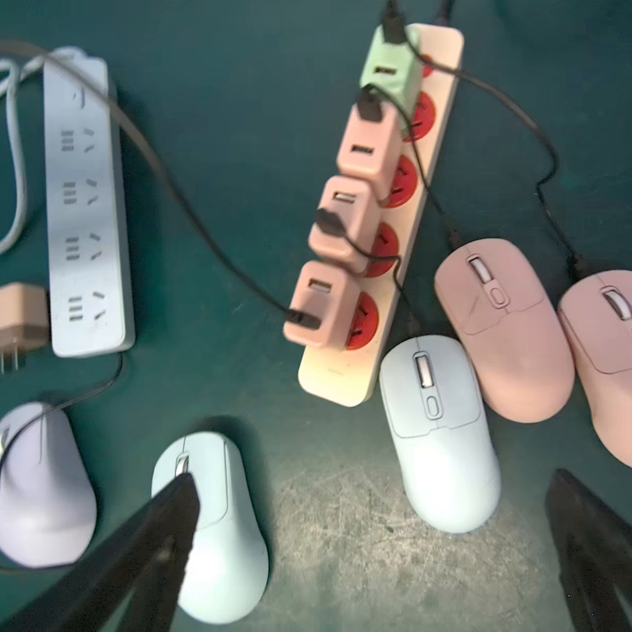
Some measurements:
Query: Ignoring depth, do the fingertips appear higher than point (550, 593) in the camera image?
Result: yes
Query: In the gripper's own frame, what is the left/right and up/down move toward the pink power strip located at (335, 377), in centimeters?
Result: left 2.3, down 5.5
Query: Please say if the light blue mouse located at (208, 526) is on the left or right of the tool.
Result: left
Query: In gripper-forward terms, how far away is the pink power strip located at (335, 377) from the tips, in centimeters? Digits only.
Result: 12.0
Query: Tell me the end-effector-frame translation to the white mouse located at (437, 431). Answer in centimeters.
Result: right 3.7, down 6.8, forward 9.0
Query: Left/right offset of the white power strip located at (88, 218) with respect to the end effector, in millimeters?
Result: left 217
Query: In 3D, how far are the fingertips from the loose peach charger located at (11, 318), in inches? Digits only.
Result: 13.0
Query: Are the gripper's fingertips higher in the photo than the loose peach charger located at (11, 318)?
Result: no
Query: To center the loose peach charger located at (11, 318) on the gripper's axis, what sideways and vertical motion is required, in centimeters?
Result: left 27.7, down 4.6
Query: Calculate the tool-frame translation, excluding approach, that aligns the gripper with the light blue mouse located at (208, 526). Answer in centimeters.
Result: left 10.1, down 12.6
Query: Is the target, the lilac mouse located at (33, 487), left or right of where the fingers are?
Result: left
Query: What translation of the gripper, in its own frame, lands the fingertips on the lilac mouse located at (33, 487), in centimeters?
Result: left 22.9, down 12.6, forward 9.8
